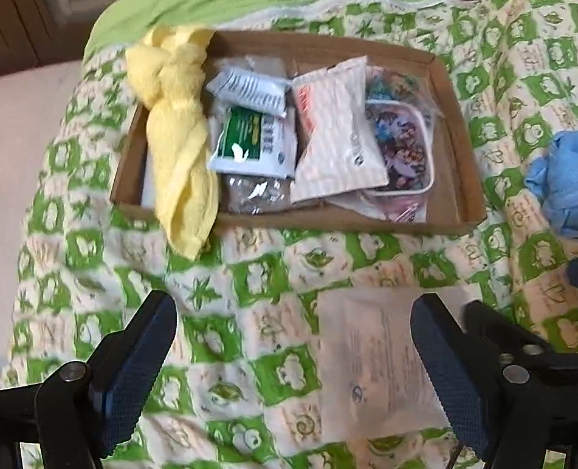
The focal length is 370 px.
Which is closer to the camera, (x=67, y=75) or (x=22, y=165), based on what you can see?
(x=22, y=165)

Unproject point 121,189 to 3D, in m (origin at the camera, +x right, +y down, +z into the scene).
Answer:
(-0.129, -0.033, 0.267)

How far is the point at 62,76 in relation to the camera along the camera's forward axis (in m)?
1.039

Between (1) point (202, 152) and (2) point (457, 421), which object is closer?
(2) point (457, 421)

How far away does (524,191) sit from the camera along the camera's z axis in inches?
11.01

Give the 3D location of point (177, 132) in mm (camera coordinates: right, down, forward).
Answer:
(-83, -75, 262)

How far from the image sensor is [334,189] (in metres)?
0.267

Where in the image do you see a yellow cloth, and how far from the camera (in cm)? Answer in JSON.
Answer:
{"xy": [175, 125], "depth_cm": 26.2}

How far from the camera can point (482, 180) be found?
0.330 meters

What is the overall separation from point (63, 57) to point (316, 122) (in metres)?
1.283

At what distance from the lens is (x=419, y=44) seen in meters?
0.363

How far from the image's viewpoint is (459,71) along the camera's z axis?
37.0cm

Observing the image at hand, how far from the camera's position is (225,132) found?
27.2 cm

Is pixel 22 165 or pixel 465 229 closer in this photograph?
pixel 465 229

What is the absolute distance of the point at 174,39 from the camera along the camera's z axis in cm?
28.9

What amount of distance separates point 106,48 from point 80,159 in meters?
0.188

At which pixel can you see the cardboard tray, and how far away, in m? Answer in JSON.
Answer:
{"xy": [454, 149], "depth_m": 0.328}

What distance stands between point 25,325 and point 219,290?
16.9 centimetres

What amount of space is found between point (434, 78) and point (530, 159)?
140 millimetres
